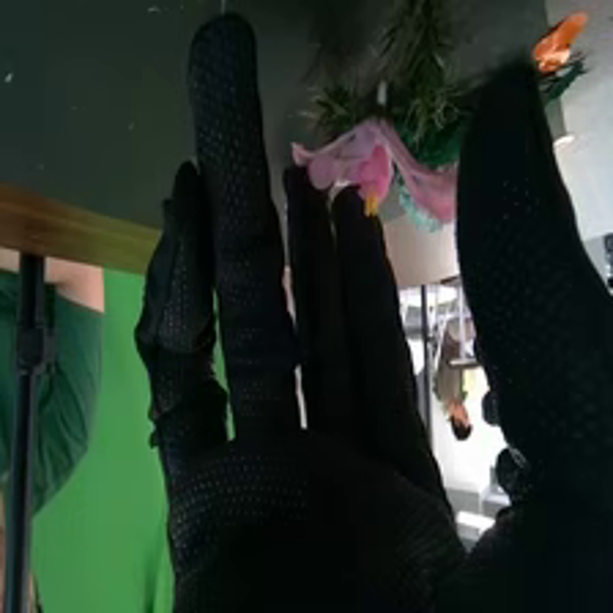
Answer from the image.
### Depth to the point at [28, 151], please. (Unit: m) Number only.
0.200

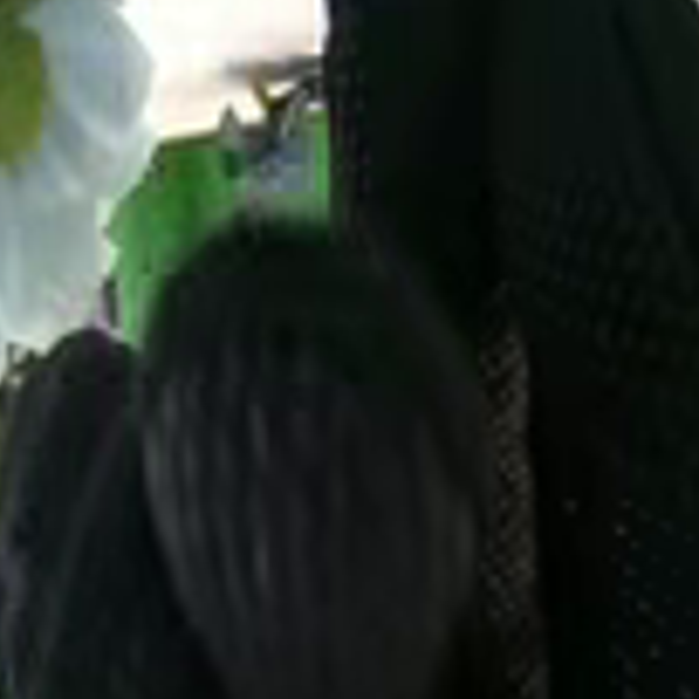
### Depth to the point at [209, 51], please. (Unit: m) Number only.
0.230

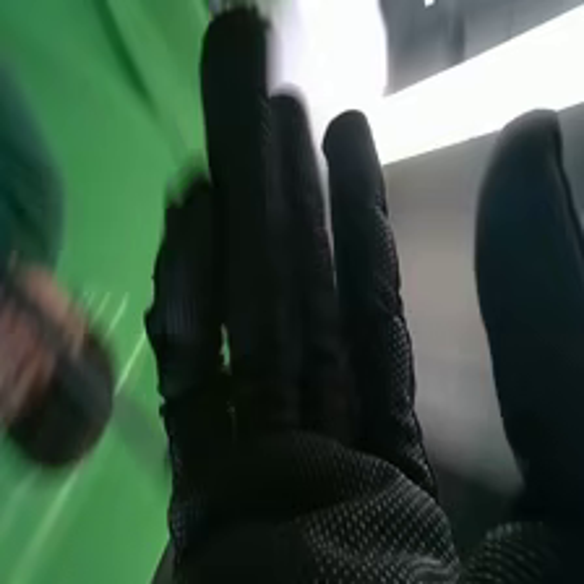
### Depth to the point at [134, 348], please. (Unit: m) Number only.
1.205

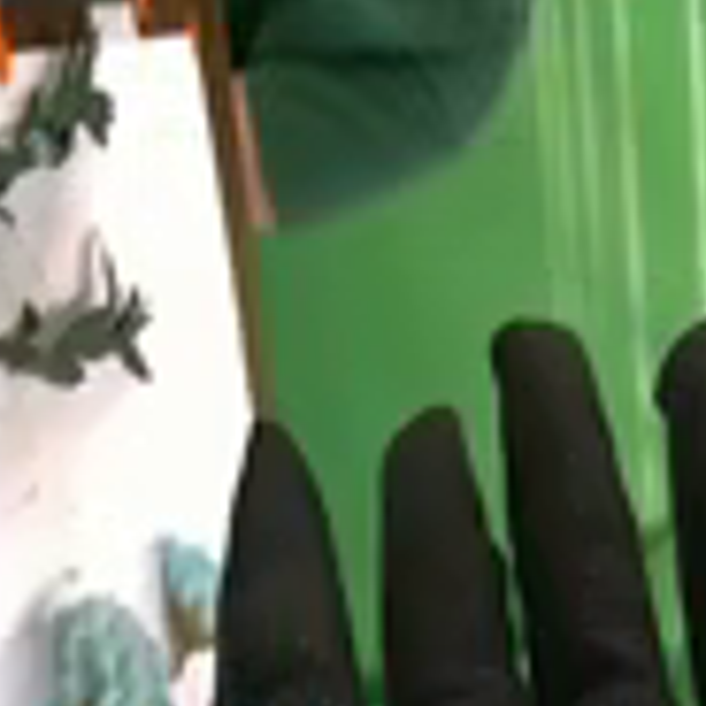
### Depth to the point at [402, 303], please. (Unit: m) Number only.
1.500

